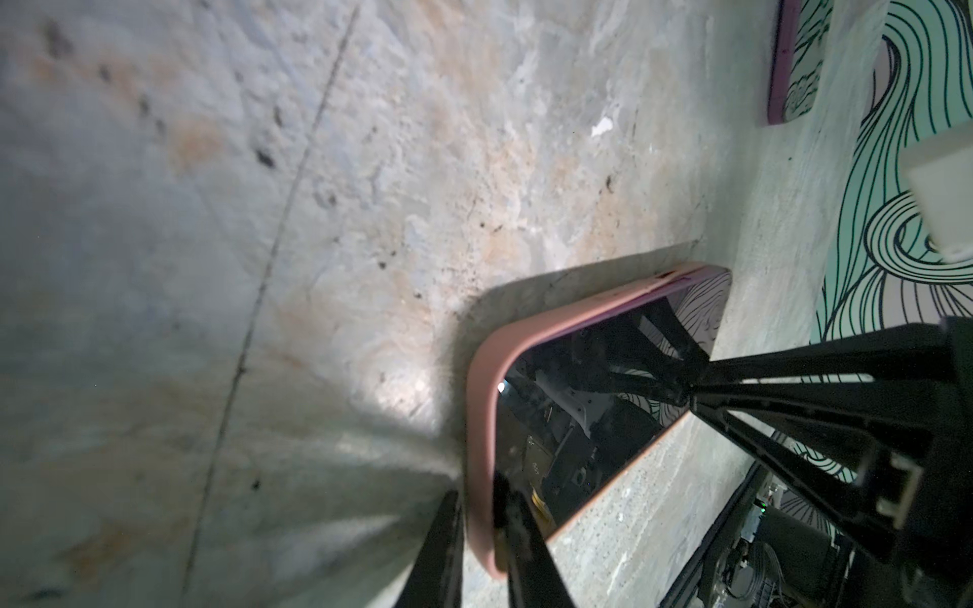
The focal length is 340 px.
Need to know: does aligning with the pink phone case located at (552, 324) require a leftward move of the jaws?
No
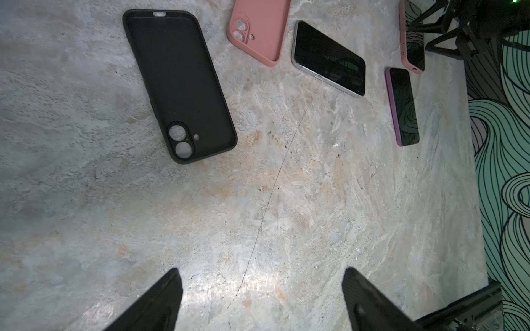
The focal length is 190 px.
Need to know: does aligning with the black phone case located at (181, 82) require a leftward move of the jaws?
Yes
